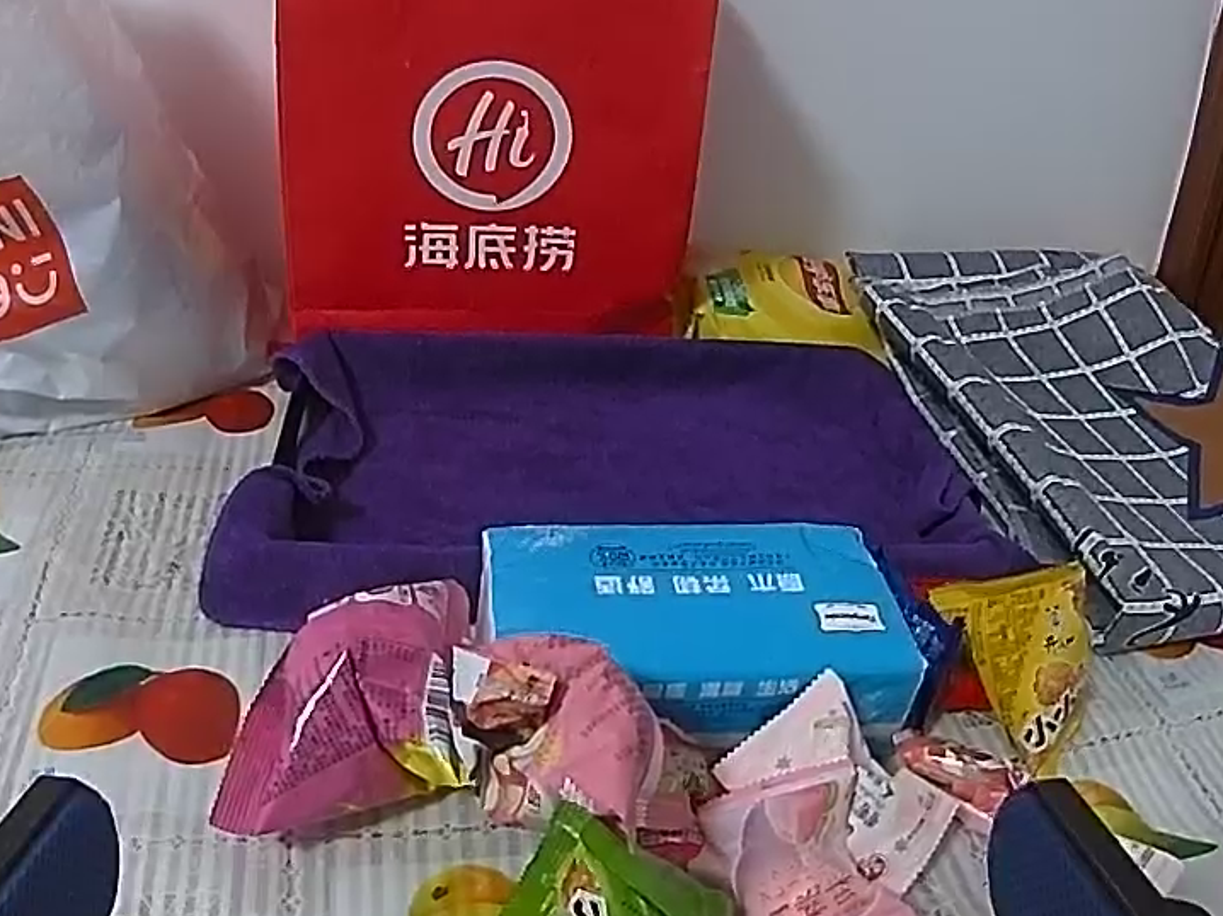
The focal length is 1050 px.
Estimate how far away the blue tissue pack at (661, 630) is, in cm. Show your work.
True size: about 15.6 cm
Edge pixels: (483, 632), (908, 629)
Size in the image = sqrt((908 - 483)^2 + (632 - 629)^2) = 425 px
Distance = focal length * true size / size in the image = 1050 * 15.6 / 425 = 38.5 cm
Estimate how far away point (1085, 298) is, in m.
0.65
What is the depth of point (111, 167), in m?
0.47
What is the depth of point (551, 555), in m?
0.39
